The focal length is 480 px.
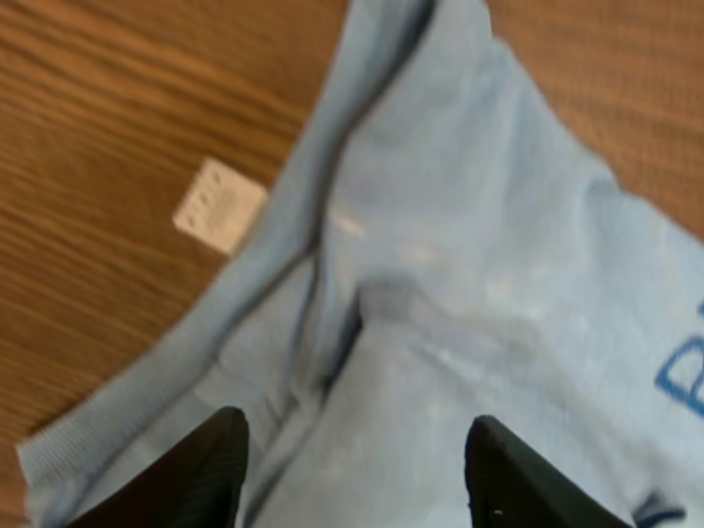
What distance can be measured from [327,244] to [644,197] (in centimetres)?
12.0

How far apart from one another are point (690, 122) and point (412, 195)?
0.109m

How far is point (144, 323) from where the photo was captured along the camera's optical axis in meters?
0.170

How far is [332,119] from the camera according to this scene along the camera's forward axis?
0.542ft

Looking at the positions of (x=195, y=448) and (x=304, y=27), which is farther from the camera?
(x=304, y=27)

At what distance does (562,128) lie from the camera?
0.553ft

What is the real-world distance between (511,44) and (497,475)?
0.488 ft

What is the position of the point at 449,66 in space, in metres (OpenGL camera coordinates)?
(0.033, 0.067, -0.161)

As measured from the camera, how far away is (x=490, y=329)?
16.9cm

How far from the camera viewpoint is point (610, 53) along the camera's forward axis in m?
0.169

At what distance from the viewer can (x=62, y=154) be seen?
16.3cm

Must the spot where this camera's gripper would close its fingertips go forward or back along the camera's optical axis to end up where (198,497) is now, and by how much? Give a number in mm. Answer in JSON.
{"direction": "back", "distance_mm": 26}

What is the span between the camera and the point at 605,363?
17.7cm

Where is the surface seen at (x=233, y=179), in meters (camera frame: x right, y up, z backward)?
(-0.041, 0.029, -0.166)

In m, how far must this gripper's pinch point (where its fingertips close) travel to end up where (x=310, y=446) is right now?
0.077

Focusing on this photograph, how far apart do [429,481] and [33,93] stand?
7.40 inches

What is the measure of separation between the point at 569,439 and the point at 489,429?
0.372 feet

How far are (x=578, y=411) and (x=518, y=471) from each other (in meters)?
0.126

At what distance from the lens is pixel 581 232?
0.570 feet

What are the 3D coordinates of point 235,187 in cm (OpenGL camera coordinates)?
(-4.0, 2.7, -16.6)

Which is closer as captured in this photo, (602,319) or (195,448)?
(195,448)

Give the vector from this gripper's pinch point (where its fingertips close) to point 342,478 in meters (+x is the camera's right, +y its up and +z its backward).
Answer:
(-0.004, -0.040, -0.068)

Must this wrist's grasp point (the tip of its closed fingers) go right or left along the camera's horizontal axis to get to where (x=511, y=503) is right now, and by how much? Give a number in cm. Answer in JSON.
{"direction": "right", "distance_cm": 2.3}

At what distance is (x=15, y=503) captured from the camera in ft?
0.571

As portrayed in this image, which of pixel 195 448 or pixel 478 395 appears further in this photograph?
pixel 478 395
